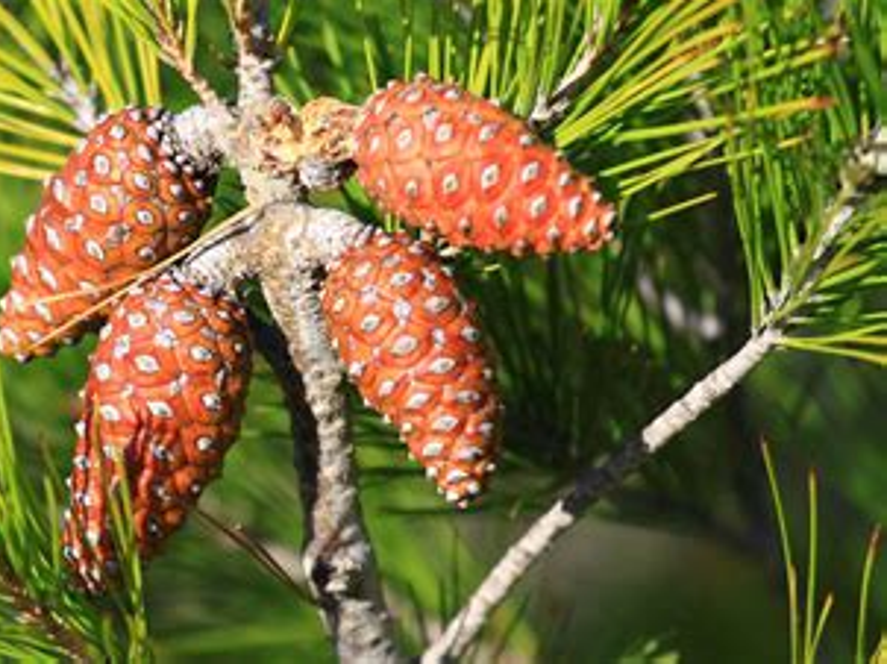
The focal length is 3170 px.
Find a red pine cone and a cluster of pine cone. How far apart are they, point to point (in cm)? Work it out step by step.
Red pine cone: at (154, 418), depth ≈ 72.7 cm
Cluster of pine cone: at (204, 330), depth ≈ 72.9 cm
Difference across the image ≈ 2.3 cm
Depth difference = 72.9 - 72.7 = 0.2 cm
Distance = √(difference across the image² + depth difference²) = √(2.3² + 0.2²) = 2.3 cm
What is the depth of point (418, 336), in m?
0.71
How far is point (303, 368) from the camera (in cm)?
75.0
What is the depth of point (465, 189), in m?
0.71
